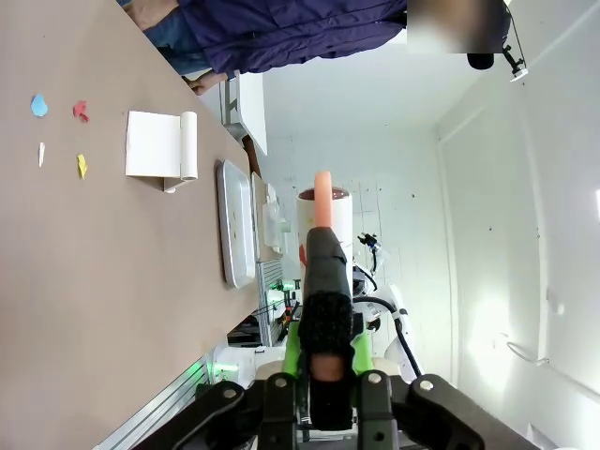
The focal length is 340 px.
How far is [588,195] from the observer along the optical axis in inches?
58.47

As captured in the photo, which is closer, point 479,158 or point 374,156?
point 479,158

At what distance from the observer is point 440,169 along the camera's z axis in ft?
12.476

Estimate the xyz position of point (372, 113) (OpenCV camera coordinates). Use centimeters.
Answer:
(80.2, -128.1, 355.0)

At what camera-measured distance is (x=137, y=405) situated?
396mm

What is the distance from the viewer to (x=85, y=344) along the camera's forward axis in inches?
12.58

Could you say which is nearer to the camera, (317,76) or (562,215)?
(562,215)

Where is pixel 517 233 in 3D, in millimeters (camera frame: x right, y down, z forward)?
(1748, 30, 2359)

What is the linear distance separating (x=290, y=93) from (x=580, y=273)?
2914mm

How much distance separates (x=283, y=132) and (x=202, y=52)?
3410 mm

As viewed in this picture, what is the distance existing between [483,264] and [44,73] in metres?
3.472

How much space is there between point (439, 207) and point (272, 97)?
2.267 m

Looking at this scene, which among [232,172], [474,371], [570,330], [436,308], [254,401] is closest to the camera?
[254,401]

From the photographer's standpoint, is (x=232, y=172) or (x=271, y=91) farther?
(x=271, y=91)

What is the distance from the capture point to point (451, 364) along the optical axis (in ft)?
12.103

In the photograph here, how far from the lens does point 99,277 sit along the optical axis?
14.49 inches

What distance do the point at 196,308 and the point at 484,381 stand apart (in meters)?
3.331

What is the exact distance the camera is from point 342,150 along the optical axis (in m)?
3.980

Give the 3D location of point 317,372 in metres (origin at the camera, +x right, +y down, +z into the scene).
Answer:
(0.006, 0.052, 0.116)

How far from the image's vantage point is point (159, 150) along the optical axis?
476 mm

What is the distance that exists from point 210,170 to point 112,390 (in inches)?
23.97

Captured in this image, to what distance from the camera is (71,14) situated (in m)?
0.288

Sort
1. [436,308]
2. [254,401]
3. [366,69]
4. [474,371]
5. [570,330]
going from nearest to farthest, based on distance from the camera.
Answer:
[254,401] < [570,330] < [366,69] < [474,371] < [436,308]
